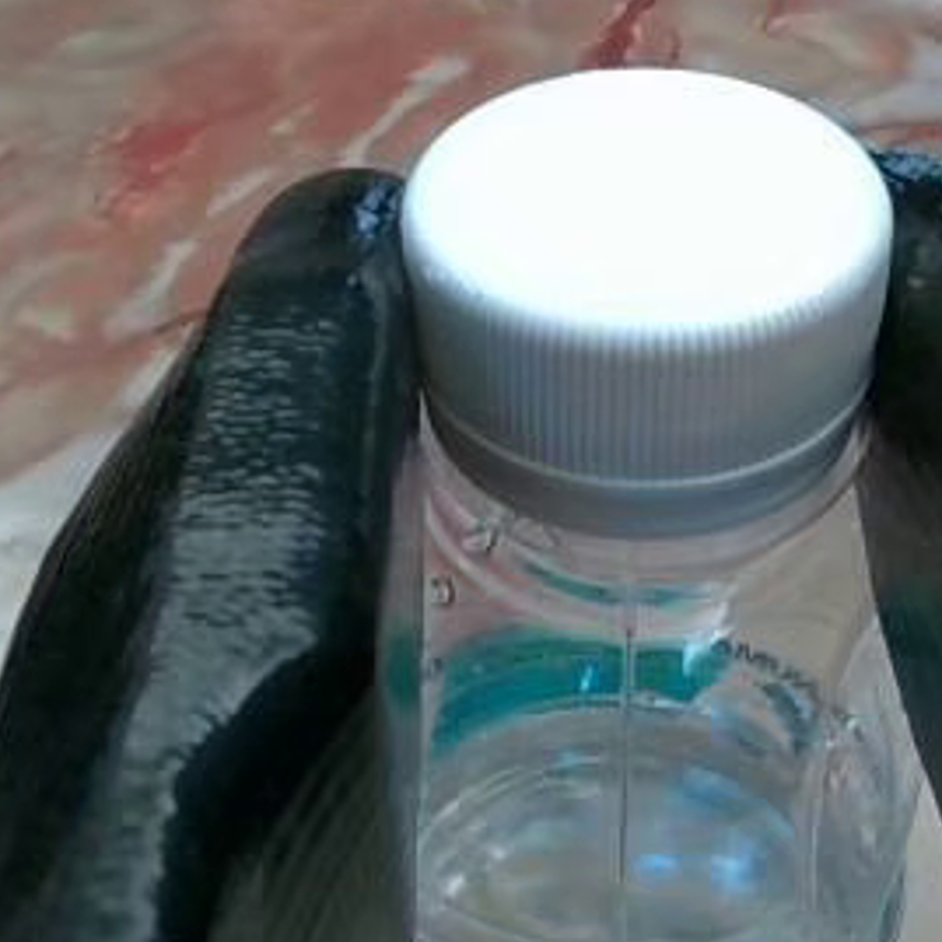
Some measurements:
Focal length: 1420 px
[request] distance camera the bottle at [670, 516]
Answer in cm. Just the number.
[reply] 8
[request] Could you estimate how far the white cap at [646, 246] is from the camera? Answer in cm. Just the number.
[reply] 8
[request] Would the white cap at [646, 246] go between two walls 5 centimetres apart?
[reply] Yes
